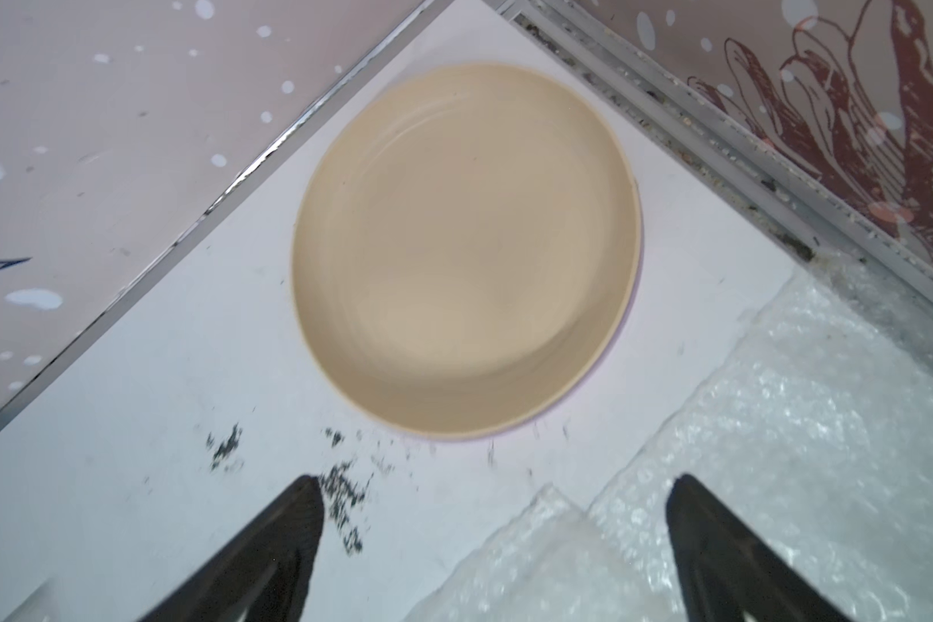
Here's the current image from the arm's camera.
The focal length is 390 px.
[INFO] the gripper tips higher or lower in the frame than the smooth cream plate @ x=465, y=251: lower
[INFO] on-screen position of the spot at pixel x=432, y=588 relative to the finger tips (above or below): below
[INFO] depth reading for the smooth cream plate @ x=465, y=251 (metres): 0.224
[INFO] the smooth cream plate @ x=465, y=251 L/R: left
